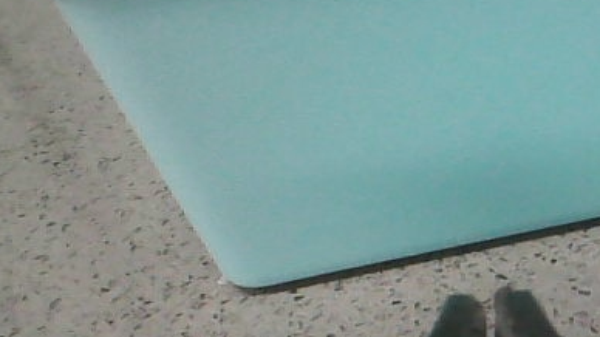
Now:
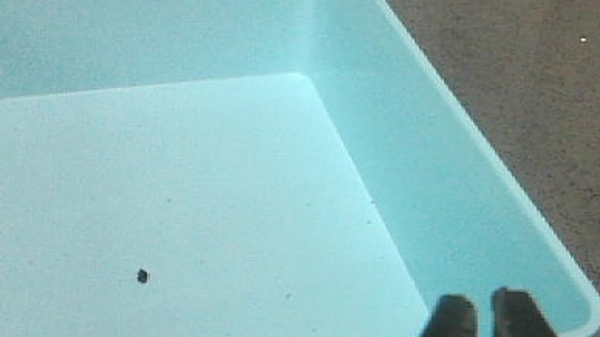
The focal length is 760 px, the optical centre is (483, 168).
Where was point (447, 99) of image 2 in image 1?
out of view
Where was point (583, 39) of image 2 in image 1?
out of view
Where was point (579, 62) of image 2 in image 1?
out of view
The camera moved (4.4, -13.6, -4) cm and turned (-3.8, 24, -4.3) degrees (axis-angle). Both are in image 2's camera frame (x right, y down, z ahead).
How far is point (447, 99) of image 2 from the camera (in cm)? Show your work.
In image 1: out of view, so can't triangulate
Estimated depth: about 30.0 cm
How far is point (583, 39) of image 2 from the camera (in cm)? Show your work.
In image 1: out of view, so can't triangulate
Estimated depth: about 59.0 cm
